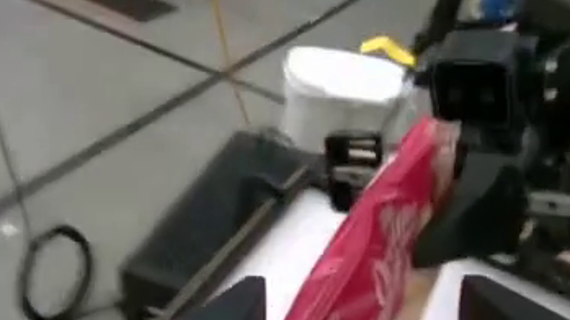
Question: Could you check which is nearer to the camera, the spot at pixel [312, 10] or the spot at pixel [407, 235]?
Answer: spot at pixel [407, 235]

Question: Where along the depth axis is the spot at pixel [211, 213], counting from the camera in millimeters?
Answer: 1157

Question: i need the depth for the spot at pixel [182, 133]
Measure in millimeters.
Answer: 2370

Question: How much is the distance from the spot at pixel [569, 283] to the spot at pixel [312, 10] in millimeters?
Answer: 3401

